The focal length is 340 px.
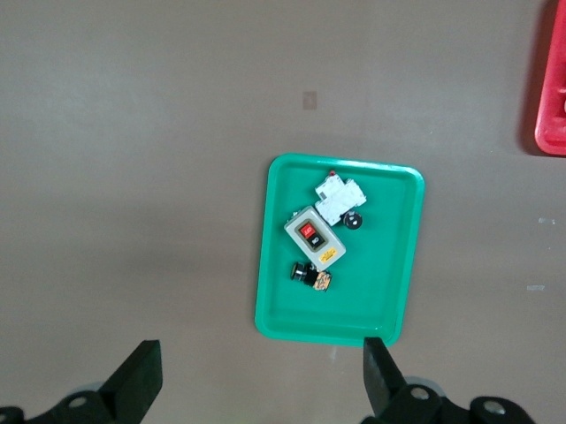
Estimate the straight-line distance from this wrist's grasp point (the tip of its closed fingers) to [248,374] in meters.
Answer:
0.557

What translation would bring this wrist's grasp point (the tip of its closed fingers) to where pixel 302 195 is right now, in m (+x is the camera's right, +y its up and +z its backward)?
(0.040, 0.097, -0.432)

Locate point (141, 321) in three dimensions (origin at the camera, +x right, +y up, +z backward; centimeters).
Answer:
(-27.1, -20.1, -64.3)

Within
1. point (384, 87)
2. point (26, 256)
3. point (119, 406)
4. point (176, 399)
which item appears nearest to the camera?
point (119, 406)

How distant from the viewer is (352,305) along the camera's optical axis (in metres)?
0.632

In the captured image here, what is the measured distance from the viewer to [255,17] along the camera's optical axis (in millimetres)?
550

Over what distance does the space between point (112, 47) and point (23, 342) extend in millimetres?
571

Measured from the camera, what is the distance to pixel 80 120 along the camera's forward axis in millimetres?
579

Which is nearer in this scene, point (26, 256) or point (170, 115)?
point (170, 115)

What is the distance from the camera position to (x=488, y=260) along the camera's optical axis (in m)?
0.621

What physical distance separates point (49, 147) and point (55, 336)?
1.162 ft

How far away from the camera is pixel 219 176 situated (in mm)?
595

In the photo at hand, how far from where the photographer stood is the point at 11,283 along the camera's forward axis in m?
0.630

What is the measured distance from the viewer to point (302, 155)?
1.874ft

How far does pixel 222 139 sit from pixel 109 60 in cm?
22.4

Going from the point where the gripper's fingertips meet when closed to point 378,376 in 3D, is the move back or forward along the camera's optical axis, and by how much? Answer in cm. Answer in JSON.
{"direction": "back", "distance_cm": 4.1}

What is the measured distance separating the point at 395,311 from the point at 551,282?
0.299 m

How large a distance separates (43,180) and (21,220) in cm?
8.6

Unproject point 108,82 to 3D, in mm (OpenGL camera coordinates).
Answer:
(-296, 223, -568)

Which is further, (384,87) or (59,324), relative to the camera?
(59,324)

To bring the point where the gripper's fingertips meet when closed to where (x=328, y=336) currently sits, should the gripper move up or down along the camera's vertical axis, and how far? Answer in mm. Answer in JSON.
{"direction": "down", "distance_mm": 159}

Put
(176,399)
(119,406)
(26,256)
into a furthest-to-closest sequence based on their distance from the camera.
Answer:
1. (176,399)
2. (26,256)
3. (119,406)

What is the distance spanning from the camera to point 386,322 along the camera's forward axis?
24.84 inches

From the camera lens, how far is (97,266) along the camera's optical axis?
624 mm

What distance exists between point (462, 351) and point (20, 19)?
38.00 inches

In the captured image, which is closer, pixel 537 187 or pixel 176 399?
pixel 537 187

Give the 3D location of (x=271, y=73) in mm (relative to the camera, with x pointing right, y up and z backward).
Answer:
(-23, 235, -565)
